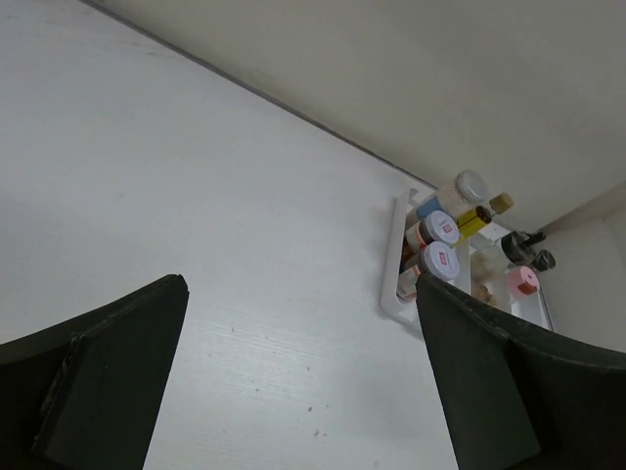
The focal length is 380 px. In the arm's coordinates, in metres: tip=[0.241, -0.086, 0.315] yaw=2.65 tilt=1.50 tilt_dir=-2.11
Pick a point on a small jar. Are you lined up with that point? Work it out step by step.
Small jar: pixel (435, 259)
Spot straight below the gripper: (159, 411)
Offset right in the picture: about 0.320 m
Offset up in the picture: about 0.213 m
Picture right, in the arm's axes = (cos(yaw), sin(yaw)) = (cos(2.65), sin(2.65)) = (-0.882, 0.472)
Picture up, in the arm's axes = (-sin(yaw), cos(yaw)) = (-0.472, -0.882)
Move = offset right * picture right + offset up * picture up = 0.320 * (-0.882, 0.472) + 0.213 * (-0.472, -0.882) = (-0.383, -0.037) m
New position = tip + move = (0.241, -0.086) + (-0.383, -0.037) = (-0.142, -0.123) m
Distance to move = sqrt((-0.383)^2 + (-0.037)^2) = 0.385 m
Lined up (within 0.02 m)? 0.385 >= 0.02, so no
